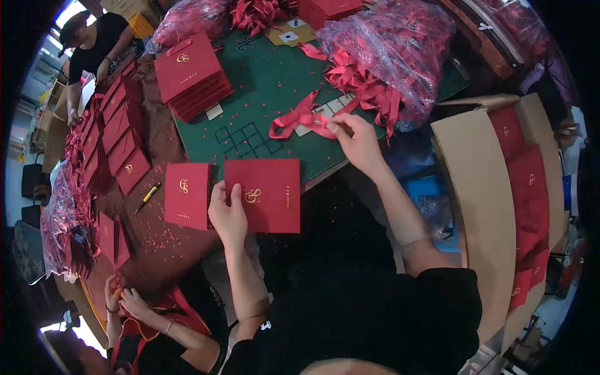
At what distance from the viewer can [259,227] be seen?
0.362 meters

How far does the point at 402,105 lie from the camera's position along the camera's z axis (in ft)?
1.153

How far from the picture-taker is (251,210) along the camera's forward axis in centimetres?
35.9

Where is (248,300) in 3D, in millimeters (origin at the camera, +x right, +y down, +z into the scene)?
(-101, 222, 322)

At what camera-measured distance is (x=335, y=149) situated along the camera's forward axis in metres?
0.379

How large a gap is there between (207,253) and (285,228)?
20.7cm

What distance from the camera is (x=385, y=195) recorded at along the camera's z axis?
0.332 metres

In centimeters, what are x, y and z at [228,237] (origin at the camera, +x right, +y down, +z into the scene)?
(-12.2, 8.4, 30.7)

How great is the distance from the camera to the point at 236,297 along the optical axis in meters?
0.329

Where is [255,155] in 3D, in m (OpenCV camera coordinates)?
(-0.089, -0.067, 0.377)

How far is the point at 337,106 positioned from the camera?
386 mm

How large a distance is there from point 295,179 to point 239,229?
137mm

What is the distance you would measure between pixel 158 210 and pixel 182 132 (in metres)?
0.206

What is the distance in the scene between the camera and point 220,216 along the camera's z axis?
11.87 inches

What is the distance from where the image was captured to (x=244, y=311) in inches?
12.54
